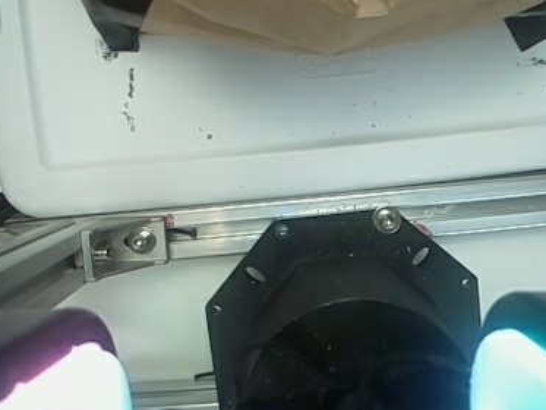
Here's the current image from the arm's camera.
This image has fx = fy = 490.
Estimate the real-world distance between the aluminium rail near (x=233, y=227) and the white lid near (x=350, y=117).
~9.2 centimeters
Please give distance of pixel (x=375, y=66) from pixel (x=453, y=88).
~4.7 centimeters
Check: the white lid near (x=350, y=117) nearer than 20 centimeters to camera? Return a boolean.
false
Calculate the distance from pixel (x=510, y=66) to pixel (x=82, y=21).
~25.2 centimeters
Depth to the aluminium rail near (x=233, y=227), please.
~28.2 centimeters
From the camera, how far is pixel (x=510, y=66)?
~26.8 centimeters
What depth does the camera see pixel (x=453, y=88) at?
~27.1 centimeters
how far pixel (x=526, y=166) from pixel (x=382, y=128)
~8.6 centimeters
